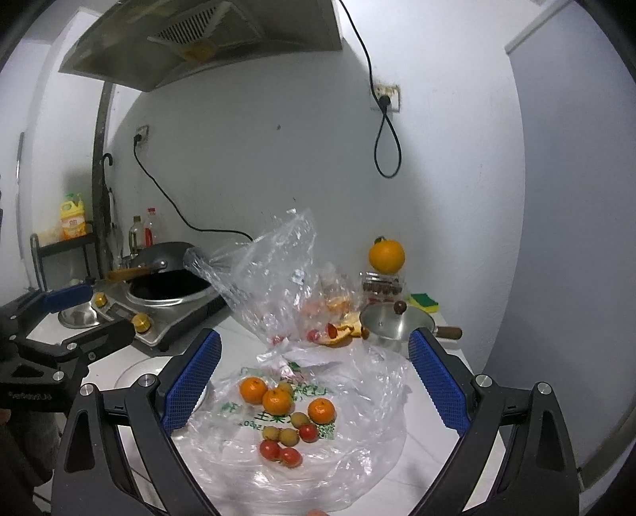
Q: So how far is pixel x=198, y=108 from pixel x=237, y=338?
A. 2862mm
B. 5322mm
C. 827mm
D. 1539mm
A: C
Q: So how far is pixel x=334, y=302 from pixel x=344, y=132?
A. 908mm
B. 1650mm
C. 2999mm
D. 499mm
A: D
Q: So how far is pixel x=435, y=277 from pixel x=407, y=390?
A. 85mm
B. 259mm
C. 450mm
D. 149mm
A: C
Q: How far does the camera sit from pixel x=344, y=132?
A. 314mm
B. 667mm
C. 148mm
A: B
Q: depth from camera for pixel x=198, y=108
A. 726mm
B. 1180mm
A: A
